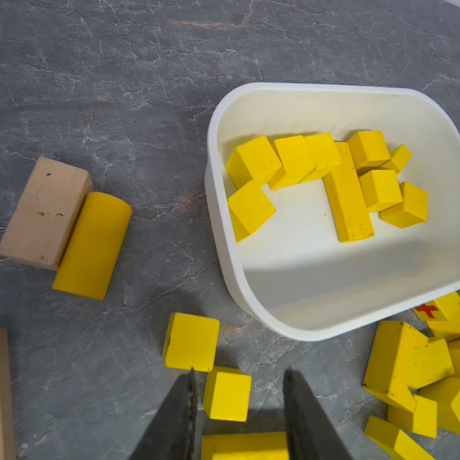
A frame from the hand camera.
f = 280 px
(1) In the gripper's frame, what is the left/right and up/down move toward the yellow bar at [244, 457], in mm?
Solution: 6 mm right / 99 mm down.
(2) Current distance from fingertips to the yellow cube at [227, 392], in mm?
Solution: ~92 mm.
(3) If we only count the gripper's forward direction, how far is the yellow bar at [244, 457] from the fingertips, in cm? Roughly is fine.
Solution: ~3 cm.
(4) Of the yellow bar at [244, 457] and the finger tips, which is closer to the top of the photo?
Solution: The finger tips.
